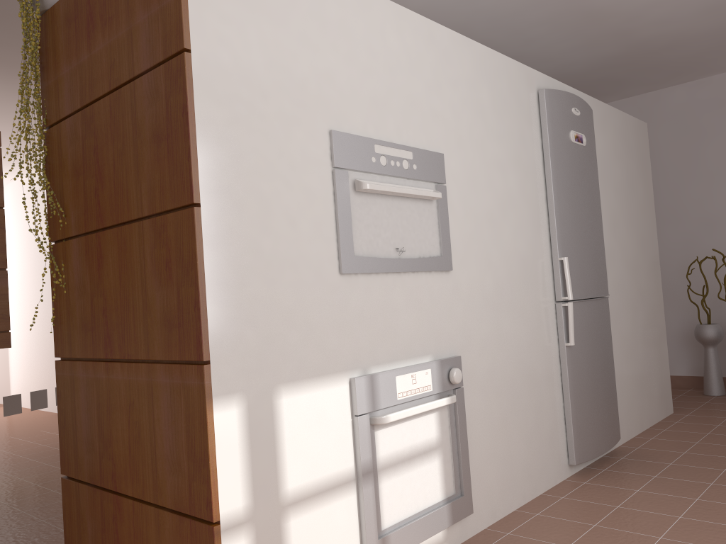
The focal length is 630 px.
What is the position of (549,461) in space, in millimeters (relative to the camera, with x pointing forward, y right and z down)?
(2896, 861, 874)

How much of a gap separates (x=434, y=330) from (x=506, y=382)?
56 cm

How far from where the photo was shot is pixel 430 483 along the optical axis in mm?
2204

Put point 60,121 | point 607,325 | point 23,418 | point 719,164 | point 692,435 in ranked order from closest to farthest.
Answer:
point 60,121 → point 607,325 → point 692,435 → point 719,164 → point 23,418

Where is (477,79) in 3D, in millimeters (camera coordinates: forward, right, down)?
(2689, 490, -823)

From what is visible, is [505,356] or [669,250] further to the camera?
[669,250]

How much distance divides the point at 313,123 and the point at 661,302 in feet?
10.7

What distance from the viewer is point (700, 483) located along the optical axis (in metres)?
2.80

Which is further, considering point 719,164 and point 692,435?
point 719,164

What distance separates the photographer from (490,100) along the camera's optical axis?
2756 mm

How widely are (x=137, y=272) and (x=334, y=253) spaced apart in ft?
1.90

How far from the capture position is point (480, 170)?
265cm

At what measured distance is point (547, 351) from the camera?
117 inches

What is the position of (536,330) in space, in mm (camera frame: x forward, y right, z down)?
(2901, 800, 270)

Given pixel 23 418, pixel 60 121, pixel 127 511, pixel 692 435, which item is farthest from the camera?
pixel 23 418

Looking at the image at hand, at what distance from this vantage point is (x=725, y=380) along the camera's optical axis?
196 inches

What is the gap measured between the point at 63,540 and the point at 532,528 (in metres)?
1.94

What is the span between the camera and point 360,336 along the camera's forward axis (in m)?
2.01

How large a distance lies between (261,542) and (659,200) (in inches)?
187

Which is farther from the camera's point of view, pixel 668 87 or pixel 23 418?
pixel 23 418

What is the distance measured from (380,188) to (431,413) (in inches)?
32.3

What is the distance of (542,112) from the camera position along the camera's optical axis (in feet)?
10.2

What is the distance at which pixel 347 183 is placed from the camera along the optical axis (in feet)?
6.58
